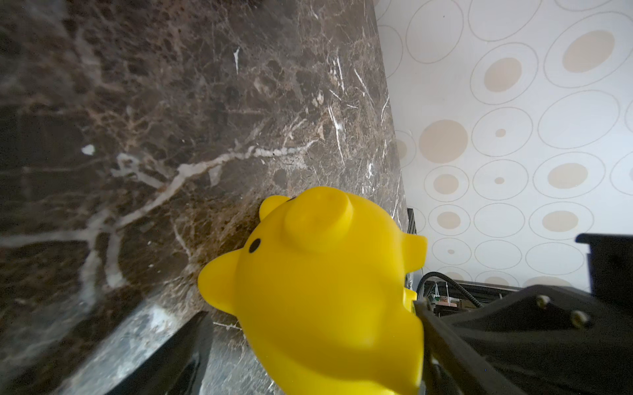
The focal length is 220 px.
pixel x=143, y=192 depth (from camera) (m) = 0.104
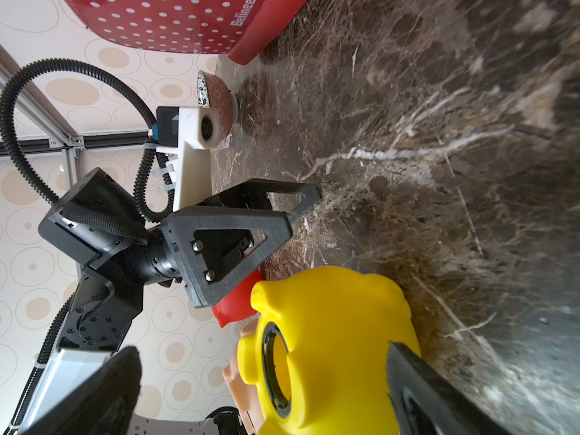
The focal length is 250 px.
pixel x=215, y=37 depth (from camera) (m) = 0.249
